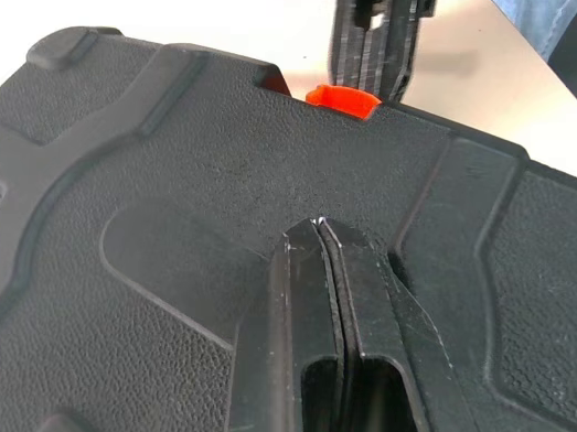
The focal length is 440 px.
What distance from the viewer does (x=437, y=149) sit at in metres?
0.115

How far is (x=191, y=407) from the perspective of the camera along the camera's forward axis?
0.302ft

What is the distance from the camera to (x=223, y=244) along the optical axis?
11.4 centimetres

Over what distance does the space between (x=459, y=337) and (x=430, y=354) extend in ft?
0.127

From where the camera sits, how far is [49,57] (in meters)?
0.159

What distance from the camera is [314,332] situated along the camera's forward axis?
63 mm

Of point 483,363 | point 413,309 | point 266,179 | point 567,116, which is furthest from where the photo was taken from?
point 567,116

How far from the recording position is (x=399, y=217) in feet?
0.361

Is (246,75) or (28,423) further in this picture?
(246,75)

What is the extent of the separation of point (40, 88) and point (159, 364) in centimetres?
11.7

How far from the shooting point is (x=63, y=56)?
15.8 cm

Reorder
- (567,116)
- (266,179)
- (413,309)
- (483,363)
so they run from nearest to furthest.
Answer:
(413,309)
(483,363)
(266,179)
(567,116)

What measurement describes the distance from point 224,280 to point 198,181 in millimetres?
34

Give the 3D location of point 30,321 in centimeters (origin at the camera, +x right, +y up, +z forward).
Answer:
(-6.7, -2.7, 11.1)

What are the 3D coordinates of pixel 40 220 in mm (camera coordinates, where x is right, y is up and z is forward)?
(-73, -1, 128)

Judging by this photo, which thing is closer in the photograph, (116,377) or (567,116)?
(116,377)

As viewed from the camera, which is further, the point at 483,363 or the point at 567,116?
the point at 567,116

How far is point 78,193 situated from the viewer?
0.431 ft

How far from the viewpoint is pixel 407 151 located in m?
0.116

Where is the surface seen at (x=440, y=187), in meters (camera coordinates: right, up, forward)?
(0.038, 0.007, 0.110)

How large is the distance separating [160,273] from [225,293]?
19mm

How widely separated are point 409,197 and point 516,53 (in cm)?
13.3
